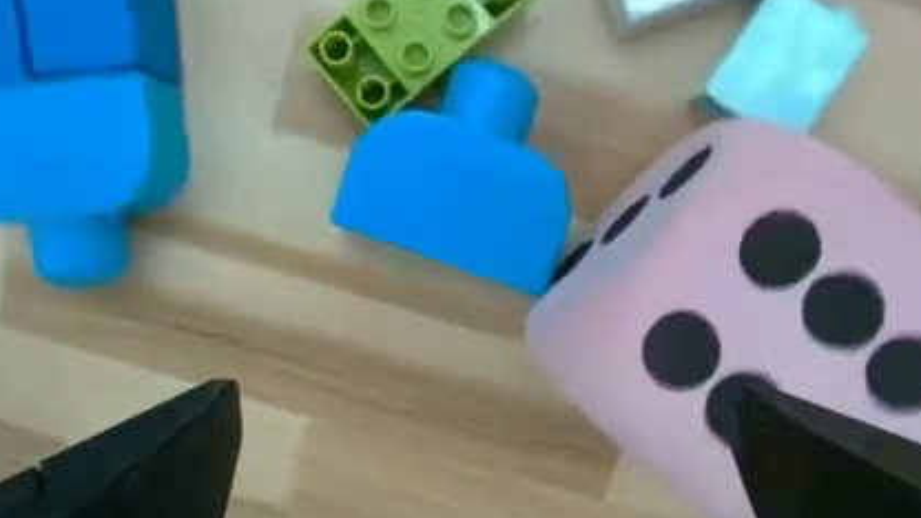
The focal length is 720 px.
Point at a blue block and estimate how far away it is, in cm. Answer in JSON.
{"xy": [457, 175], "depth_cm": 19.9}
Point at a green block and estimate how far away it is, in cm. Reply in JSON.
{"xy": [421, 9], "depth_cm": 20.3}
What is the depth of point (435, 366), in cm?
23.3
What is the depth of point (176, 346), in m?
0.24
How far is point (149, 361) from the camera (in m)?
0.24
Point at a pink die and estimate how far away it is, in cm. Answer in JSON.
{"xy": [767, 319], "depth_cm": 15.1}
